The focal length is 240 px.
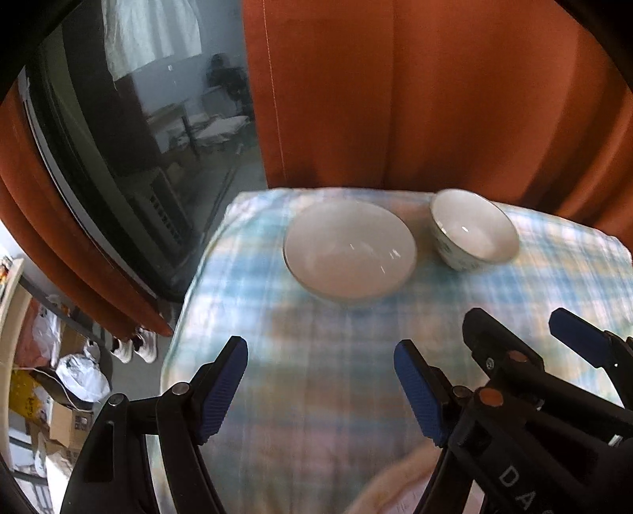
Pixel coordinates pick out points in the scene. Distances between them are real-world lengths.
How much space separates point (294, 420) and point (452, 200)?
1.028 feet

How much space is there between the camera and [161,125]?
4.043 feet

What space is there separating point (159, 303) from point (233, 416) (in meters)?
1.14

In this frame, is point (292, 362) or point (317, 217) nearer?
point (292, 362)

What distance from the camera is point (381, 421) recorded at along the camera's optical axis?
19.1 centimetres

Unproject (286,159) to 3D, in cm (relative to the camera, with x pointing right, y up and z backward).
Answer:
(-5.4, 19.2, -36.5)

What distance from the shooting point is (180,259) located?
4.104 ft

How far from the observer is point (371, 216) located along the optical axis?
0.25m

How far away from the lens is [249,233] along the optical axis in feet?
1.09

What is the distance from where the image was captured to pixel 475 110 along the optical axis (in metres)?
0.23

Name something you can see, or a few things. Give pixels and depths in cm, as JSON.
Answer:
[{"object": "wide white bowl", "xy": [350, 248], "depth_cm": 27.8}]

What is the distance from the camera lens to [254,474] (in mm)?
165

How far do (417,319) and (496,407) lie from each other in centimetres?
21.5

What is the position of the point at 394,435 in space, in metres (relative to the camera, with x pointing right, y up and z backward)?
(0.069, -0.146, -0.182)

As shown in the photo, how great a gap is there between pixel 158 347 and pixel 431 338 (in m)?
1.20

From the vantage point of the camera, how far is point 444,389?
0.07m

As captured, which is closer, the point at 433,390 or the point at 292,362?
the point at 433,390

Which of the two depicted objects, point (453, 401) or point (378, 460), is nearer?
point (453, 401)
